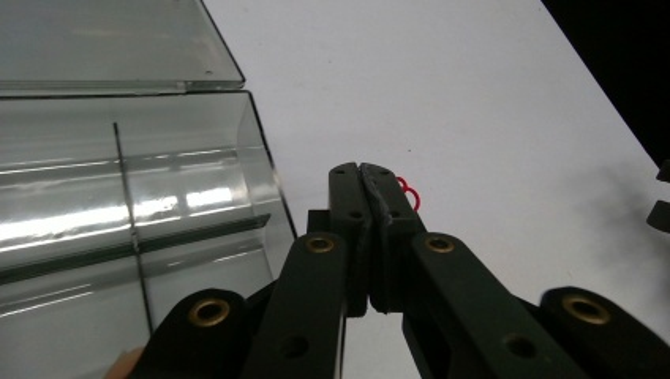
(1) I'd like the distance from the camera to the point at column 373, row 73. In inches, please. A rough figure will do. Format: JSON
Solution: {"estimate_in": 11}
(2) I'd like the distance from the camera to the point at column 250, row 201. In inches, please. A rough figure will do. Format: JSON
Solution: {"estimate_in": 8}
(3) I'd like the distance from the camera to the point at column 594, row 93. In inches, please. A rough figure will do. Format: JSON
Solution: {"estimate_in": 18}
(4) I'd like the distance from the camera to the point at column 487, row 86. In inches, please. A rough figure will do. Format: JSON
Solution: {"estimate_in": 14}
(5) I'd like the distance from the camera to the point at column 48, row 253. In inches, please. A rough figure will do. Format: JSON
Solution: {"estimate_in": 6}
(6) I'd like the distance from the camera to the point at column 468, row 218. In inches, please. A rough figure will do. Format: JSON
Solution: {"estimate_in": 10}
